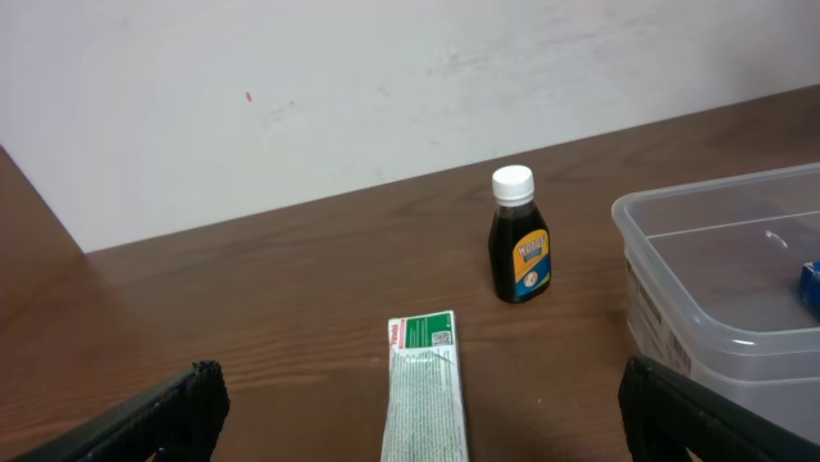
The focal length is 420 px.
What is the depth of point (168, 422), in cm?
7.5
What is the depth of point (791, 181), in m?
0.26
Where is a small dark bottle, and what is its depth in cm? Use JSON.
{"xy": [519, 231], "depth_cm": 31.5}
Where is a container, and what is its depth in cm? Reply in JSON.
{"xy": [721, 235], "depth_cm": 27.8}
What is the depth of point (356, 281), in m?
0.43
